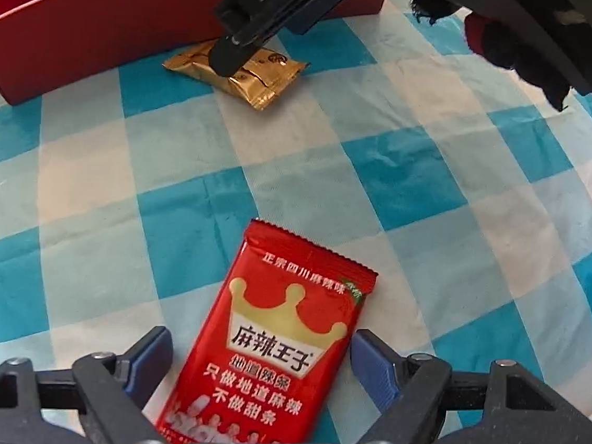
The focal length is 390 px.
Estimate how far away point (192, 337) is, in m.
0.160
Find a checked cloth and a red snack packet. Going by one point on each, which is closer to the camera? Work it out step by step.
Checked cloth: pixel (75, 175), depth ≈ 19.3 cm
Red snack packet: pixel (274, 352), depth ≈ 13.8 cm
Compare the depths: 13.8 < 19.3
Closer: red snack packet
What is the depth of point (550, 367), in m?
0.154
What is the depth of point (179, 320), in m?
0.163
